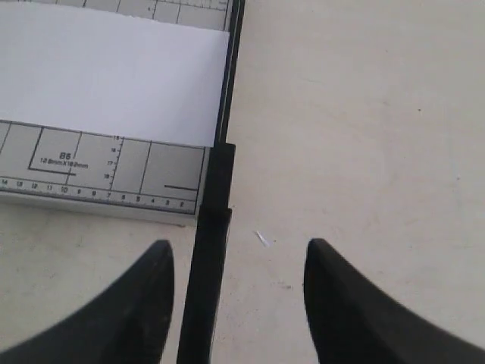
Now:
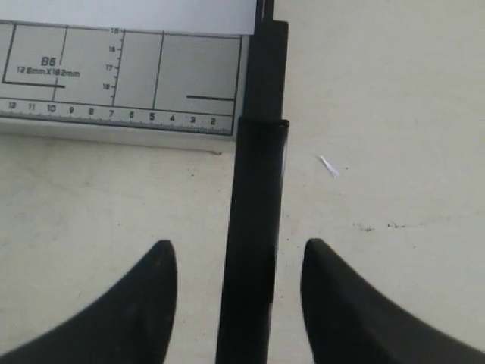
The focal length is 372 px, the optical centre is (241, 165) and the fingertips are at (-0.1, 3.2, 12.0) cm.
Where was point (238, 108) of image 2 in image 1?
[199, 197]
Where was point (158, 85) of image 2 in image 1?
[144, 177]
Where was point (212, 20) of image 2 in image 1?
[186, 136]
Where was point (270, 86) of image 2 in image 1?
[221, 184]
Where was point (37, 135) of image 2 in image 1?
[44, 207]
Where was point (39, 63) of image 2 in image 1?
[57, 156]
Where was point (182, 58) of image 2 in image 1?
[163, 160]
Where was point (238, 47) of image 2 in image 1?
[202, 154]
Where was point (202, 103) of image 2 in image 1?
[175, 191]
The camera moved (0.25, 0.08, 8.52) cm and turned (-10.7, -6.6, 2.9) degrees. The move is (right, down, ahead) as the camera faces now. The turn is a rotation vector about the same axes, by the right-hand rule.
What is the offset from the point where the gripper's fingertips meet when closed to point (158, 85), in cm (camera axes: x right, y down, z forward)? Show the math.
Same point in image 1: (144, 177)
Lens distortion: small
Without the rotation = (144, 177) rotated by (10.7, 6.6, -2.9) degrees = (187, 111)
Shift in x = 187 − 158 = 29 px
Pixels from centre = 187 − 241 = -54 px
Depth = (focal length × move right − pixels from centre × move ahead) ÷ shift = (372 × 0.25 − (-54) × 8.52) ÷ 29 = (93 − (-460.08)) ÷ 29 = 553.08 ÷ 29 = 19.1 cm
Right of the camera = (x − centre x) × depth ÷ focal length = (158 − 241) × 19.1 ÷ 372 = -4.3 cm
Down from the camera = (y − centre y) × depth ÷ focal length = (85 − 165) × 19.1 ÷ 372 = -4.1 cm
From the fingertips = (right, down, depth) − fingertips = (-4.3, -4.1, 19.1) − (-0.1, 3.2, 12.0) = (-4.2, -7.3, 7.1) cm
Between the fingers? no
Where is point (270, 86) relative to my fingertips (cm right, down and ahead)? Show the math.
Same point in image 1: (221, 184)
Lens distortion: small
Without the rotation = (221, 184) rotated by (10.7, 6.6, -2.9) degrees = (263, 114)
Shift in y = 114 − 86 = 28 px
Pixels from centre = 114 − 165 = -51 px
Depth = (focal length × move down − pixels from centre × move ahead) ÷ shift = (372 × 0.08 − (-51) × 8.52) ÷ 28 = (29.76 − (-434.52)) ÷ 28 = 464.28 ÷ 28 = 16.6 cm
Right of the camera = (x − centre x) × depth ÷ focal length = (270 − 241) × 16.6 ÷ 372 = 1.3 cm
Down from the camera = (y − centre y) × depth ÷ focal length = (86 − 165) × 16.6 ÷ 372 = -3.5 cm
From the fingertips = (right, down, depth) − fingertips = (1.3, -3.5, 16.6) − (-0.1, 3.2, 12.0) = (1.4, -6.7, 4.6) cm
Between the fingers? no
